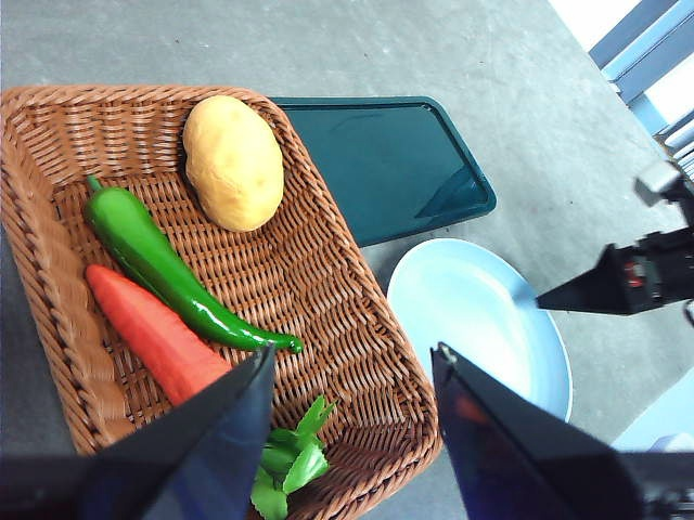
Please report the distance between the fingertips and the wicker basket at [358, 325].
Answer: around 22cm
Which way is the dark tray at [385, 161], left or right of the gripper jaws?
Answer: right
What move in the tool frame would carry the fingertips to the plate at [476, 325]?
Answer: right: 11cm / down: 15cm / forward: 31cm
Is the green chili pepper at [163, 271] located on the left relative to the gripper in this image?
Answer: yes
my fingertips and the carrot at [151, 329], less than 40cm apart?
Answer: yes
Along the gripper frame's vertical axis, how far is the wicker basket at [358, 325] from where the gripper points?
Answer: down: 9cm
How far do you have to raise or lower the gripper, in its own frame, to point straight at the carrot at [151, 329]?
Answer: down: 6cm
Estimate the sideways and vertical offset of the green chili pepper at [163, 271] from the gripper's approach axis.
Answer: left: 12cm / down: 4cm
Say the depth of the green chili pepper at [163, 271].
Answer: around 30cm
